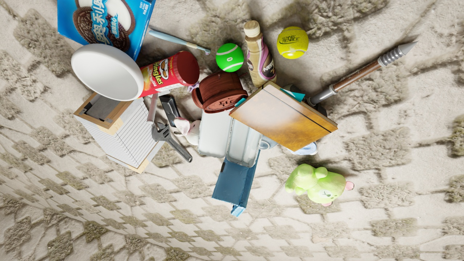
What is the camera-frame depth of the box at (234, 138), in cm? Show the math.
Opposite edges: (199, 127), (259, 143)
Real size across the line of sight ~ 18.5 cm
Size in pixels = sqrt((259 - 199)**2 + (143 - 127)**2) = 62 px
Focal length ~ 330 px
Distance from the camera = focal length * real size / size in pixels = 330 * 18.5 / 62 = 98.5 cm
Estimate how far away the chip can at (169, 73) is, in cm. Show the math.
Opposite edges: (143, 78), (198, 65)
Real size across the line of sight ~ 15.0 cm
Size in pixels = sqrt((198 - 143)**2 + (78 - 65)**2) = 57 px
Distance from the camera = focal length * real size / size in pixels = 330 * 15.0 / 57 = 86.8 cm
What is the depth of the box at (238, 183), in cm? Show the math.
Opposite edges: (258, 150), (240, 214)
Real size across the line of sight ~ 21.1 cm
Size in pixels = sqrt((258 - 240)**2 + (214 - 150)**2) = 66 px
Distance from the camera = focal length * real size / size in pixels = 330 * 21.1 / 66 = 105.5 cm
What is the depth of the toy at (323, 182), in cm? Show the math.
Opposite edges: (296, 167), (352, 189)
Real size across the line of sight ~ 20.3 cm
Size in pixels = sqrt((352 - 296)**2 + (189 - 167)**2) = 60 px
Distance from the camera = focal length * real size / size in pixels = 330 * 20.3 / 60 = 111.7 cm
